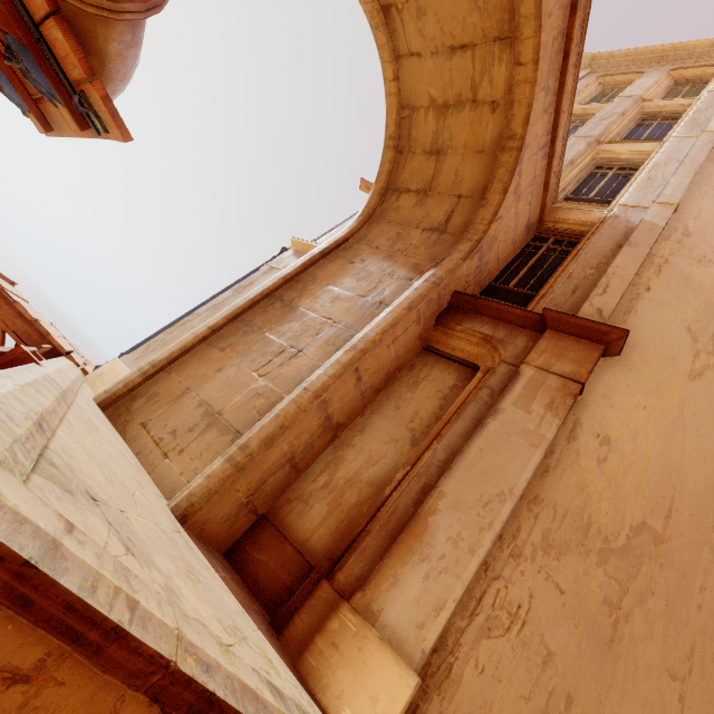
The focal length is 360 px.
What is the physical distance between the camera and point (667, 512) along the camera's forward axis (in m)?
3.47

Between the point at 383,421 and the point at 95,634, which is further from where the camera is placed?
the point at 383,421

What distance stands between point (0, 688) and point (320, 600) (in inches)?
95.6

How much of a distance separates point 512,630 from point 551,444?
1760 millimetres

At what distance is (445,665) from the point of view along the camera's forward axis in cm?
274

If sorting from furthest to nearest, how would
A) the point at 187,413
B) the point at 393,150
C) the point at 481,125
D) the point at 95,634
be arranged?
the point at 393,150 → the point at 481,125 → the point at 187,413 → the point at 95,634

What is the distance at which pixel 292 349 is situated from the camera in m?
4.93

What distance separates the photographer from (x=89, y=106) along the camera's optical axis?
212 cm

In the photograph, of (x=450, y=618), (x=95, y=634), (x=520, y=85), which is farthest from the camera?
(x=520, y=85)

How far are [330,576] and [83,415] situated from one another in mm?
2816

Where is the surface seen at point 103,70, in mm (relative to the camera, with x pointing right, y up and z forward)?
(-1536, 1732, 2160)

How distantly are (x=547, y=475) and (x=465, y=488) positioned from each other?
2.89 feet

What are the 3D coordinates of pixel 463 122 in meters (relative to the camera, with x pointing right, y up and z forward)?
(1.81, 3.98, 6.05)

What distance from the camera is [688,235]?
5941mm

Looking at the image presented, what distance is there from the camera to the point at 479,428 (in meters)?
3.90

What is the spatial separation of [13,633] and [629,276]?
6.72 m

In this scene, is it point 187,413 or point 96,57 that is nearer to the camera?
point 96,57

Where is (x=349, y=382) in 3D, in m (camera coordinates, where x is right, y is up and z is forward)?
(-0.09, -0.31, 4.47)

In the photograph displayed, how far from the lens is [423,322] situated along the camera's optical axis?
5.31 meters

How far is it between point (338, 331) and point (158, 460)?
267 centimetres

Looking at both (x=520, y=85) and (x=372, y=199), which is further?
(x=372, y=199)

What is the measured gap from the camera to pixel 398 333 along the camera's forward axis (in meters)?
4.91

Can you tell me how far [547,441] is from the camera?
365 centimetres
